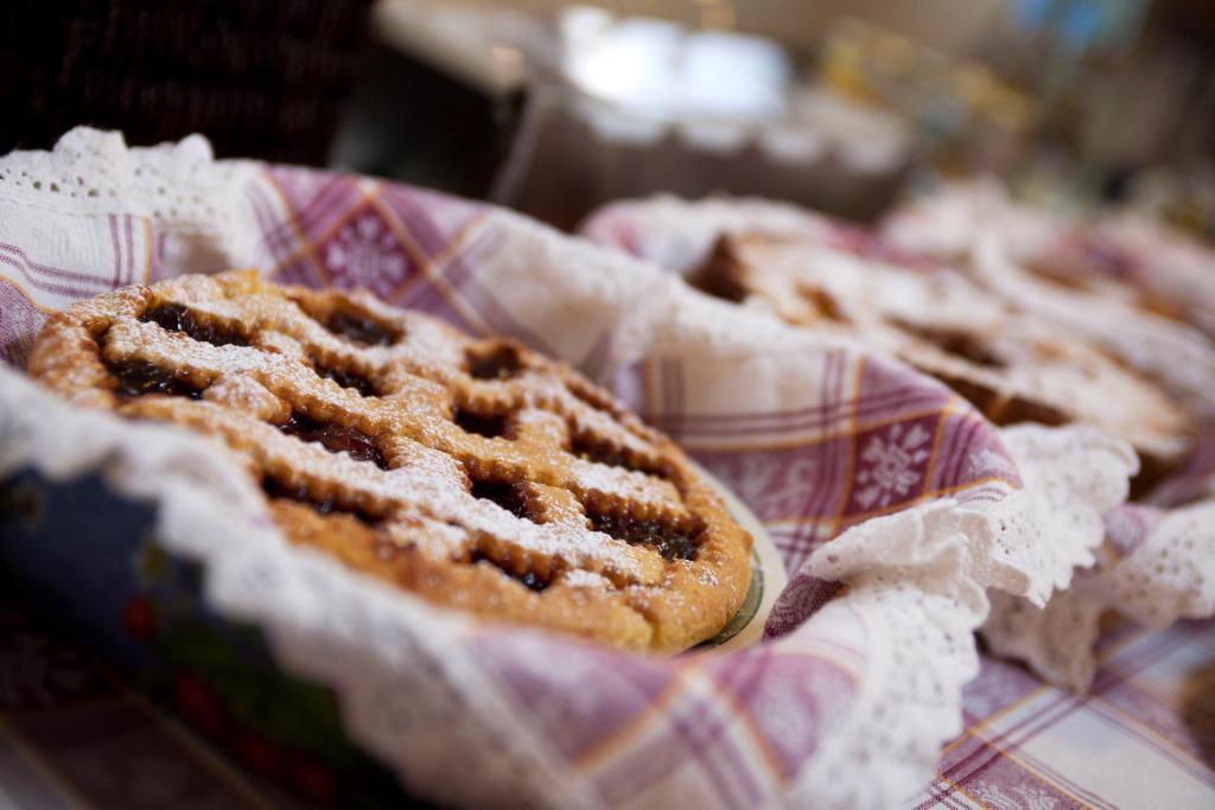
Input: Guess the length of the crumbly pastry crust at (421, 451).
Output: 0.240 m
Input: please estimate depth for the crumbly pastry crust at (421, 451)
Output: 0.478 m
